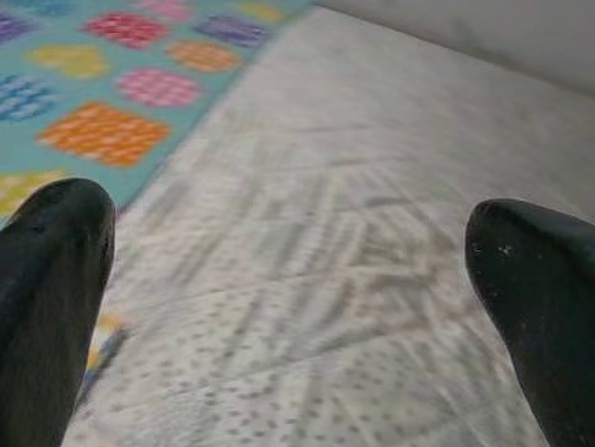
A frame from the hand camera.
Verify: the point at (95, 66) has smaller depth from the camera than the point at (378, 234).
no
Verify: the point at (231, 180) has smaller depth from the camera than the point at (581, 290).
no
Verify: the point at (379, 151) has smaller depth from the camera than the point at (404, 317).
no
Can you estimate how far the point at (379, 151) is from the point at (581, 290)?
roughly 79.2 centimeters
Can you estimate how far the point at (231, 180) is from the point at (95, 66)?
roughly 32.7 centimeters
